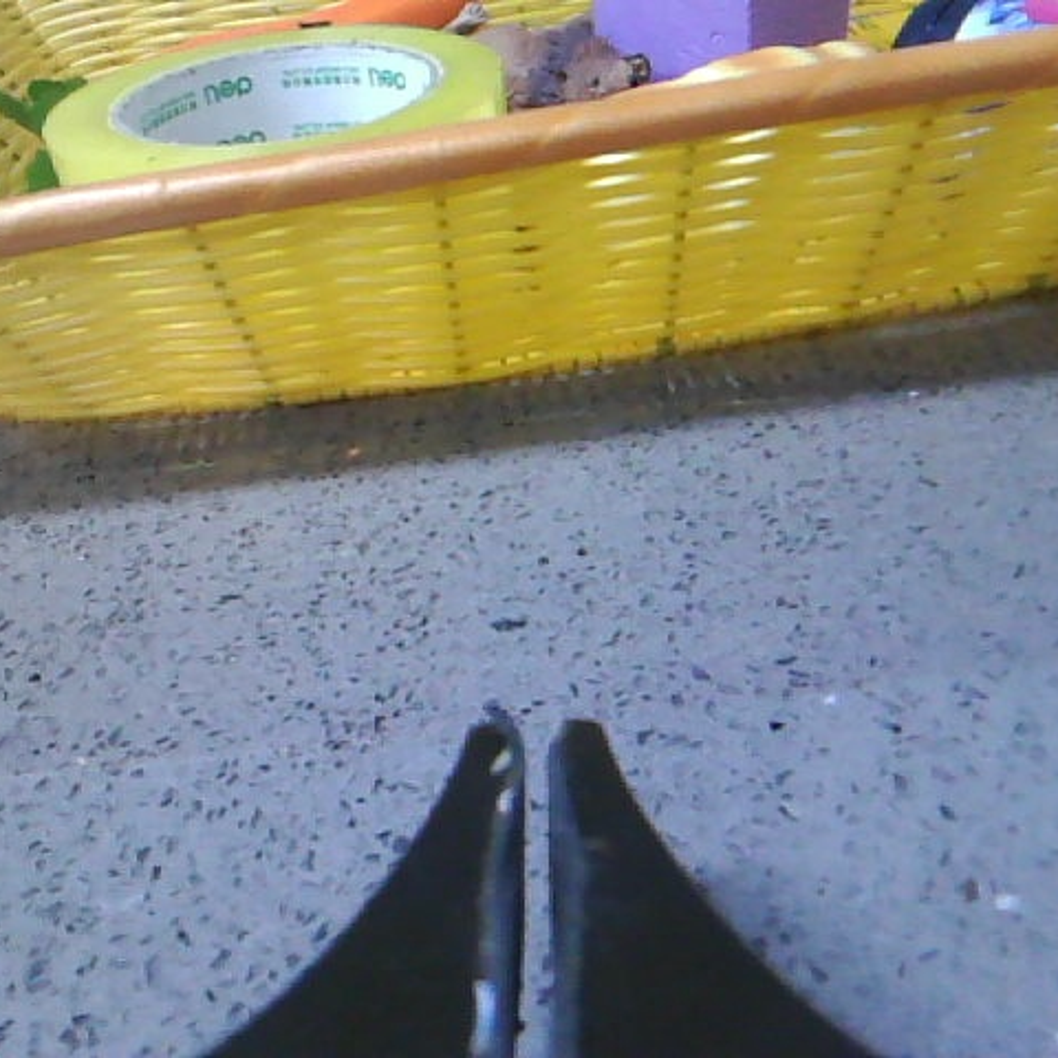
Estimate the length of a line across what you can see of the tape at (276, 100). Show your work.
Actual size: about 11.1 cm
Edge pixels: (43, 129), (496, 57)
Size in pixels = sqrt((496 - 43)^2 + (129 - 57)^2) = 459 px
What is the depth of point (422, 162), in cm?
18.5
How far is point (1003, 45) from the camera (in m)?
0.183
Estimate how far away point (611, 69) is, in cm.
33.2
